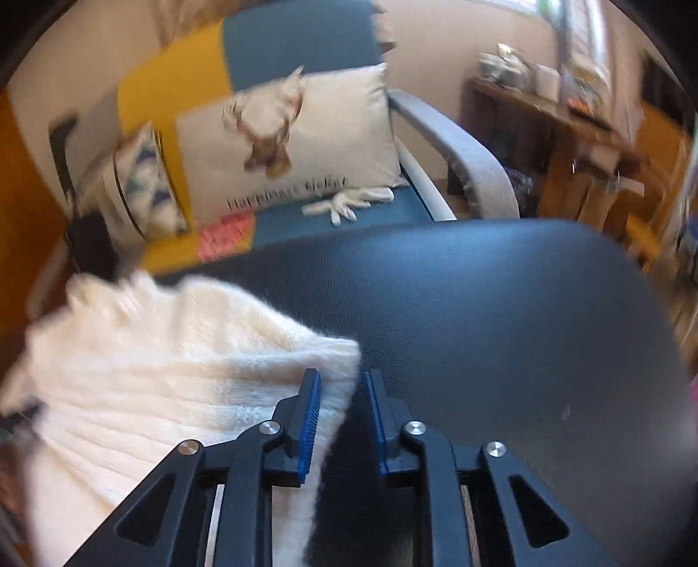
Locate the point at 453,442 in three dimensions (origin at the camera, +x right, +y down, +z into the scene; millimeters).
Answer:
(58, 72, 120)

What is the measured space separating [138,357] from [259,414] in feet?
0.372

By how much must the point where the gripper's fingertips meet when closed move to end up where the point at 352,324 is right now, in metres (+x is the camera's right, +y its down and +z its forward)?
(0.005, -0.024, 0.040)

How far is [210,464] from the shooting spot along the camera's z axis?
0.203 feet

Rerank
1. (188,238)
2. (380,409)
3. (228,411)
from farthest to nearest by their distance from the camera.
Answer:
(188,238) → (228,411) → (380,409)

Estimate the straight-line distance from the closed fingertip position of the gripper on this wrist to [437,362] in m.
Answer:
0.056

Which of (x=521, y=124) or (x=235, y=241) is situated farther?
(x=521, y=124)

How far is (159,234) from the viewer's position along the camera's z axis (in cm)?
58.5

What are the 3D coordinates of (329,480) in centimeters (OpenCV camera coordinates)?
(-0.7, 8.9, 11.6)

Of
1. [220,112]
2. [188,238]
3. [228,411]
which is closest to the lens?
[228,411]

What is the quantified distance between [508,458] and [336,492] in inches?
3.53

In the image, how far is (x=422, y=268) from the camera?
0.188 m

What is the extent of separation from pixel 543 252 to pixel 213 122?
62.2 centimetres

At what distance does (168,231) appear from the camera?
1.927ft

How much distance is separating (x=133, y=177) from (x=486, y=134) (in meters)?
1.124

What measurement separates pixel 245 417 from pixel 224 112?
593 mm

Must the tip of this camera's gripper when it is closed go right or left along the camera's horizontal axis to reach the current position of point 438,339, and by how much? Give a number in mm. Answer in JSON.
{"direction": "right", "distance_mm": 57}

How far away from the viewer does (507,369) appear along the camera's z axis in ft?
0.446

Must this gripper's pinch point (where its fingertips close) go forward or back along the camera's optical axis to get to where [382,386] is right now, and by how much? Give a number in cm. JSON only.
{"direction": "back", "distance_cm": 2.8}

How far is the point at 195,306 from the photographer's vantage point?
0.561 ft

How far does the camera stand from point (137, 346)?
0.164m

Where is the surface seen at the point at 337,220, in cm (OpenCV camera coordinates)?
(-1.2, -16.5, 51.2)

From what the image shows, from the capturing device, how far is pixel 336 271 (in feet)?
0.647

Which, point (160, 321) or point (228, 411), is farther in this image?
point (160, 321)

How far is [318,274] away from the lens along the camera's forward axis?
198 millimetres

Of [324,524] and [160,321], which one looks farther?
[160,321]

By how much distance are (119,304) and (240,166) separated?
408mm
